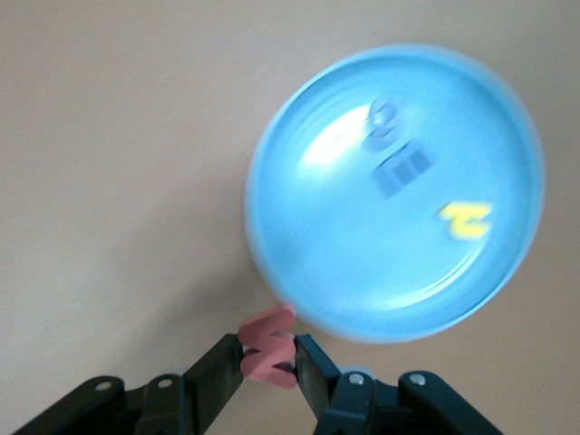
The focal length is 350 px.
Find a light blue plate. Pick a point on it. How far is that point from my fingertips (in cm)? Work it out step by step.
Where the fingertips would meet: at (268, 346), depth ≈ 16.4 cm
Light blue plate: at (395, 192), depth ≈ 24.9 cm
Forward = object depth − fingertip depth = 24.9 − 16.4 = 8.5 cm
Right of the fingertips ≈ 8.4 cm
Down from the fingertips ≈ -7.8 cm
Straight-line distance = √(forward² + right² + down²) = √(8.5² + 8.4² + (-7.8)²) = 14.3 cm
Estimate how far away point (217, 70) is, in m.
0.237
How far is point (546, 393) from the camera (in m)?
0.288
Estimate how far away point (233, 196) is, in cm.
25.2
